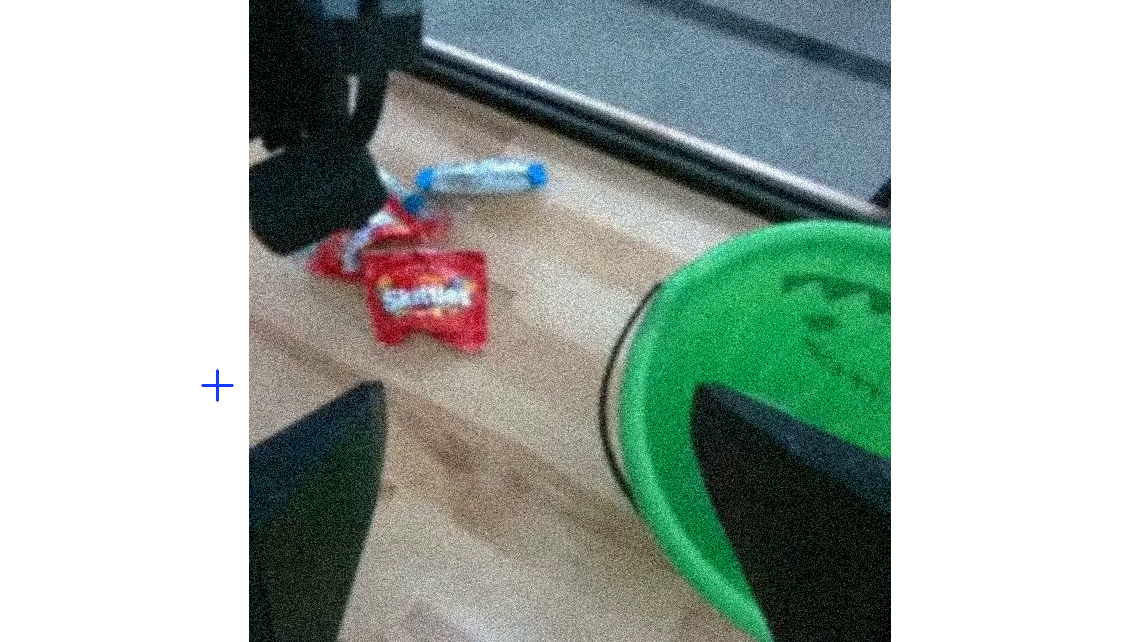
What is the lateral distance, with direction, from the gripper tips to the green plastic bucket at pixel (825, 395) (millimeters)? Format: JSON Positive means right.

{"right_mm": 172}

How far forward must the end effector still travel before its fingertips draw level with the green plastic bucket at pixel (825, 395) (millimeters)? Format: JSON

{"estimate_mm": 192}

